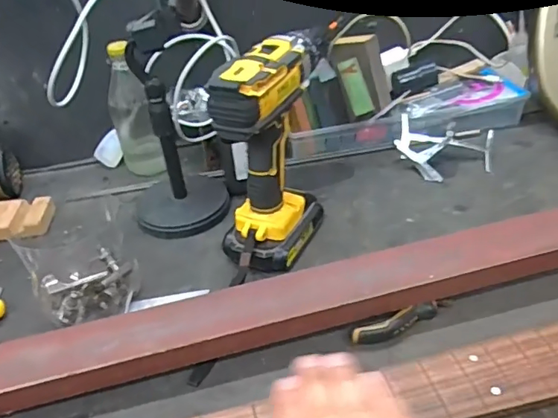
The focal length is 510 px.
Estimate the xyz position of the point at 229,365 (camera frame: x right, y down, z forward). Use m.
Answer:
(-0.041, 0.131, 0.428)

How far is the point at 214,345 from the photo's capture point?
0.41 m

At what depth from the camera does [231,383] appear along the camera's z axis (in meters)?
0.42

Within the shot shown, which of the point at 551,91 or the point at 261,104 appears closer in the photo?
the point at 261,104

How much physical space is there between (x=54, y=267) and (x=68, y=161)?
0.871 ft

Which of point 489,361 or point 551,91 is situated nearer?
point 489,361

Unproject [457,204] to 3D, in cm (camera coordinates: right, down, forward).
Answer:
(20.5, -0.5, 58.8)

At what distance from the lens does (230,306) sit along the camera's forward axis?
1.405 feet

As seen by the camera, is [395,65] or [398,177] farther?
[395,65]

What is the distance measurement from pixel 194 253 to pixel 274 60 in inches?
8.93

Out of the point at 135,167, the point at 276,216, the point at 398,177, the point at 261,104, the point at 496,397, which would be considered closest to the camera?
the point at 496,397

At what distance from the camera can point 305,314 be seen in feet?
1.40

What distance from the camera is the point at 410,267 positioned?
442mm

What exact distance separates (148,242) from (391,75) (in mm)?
415

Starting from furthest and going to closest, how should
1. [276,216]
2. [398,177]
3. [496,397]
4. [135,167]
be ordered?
[135,167], [398,177], [276,216], [496,397]

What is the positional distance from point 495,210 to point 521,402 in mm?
272

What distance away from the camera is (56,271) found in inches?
20.01

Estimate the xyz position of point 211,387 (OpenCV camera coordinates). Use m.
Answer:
(-0.054, 0.145, 0.416)

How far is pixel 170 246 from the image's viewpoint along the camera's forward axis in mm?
563

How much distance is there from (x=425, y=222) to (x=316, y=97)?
21.2 cm

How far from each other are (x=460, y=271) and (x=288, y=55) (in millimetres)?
242

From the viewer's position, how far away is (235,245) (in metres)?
0.52

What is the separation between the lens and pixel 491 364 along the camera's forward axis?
37.4cm
